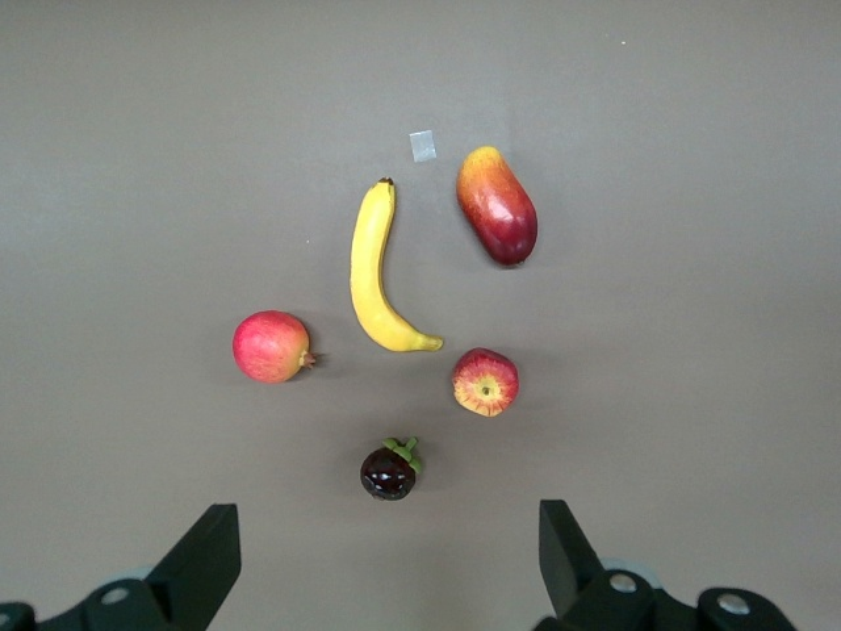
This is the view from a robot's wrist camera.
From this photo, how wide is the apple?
69 mm
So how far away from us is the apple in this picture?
515 mm
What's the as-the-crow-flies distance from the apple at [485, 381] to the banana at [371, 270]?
165 mm
